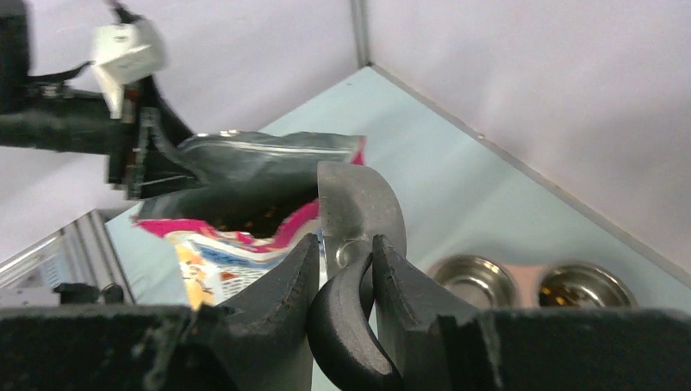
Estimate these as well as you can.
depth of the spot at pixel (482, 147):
74.8 cm
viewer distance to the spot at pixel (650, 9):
41.9 cm
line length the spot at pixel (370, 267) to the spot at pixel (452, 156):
65.9 cm
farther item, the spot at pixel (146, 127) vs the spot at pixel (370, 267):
the spot at pixel (146, 127)
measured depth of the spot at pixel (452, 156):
74.5 cm
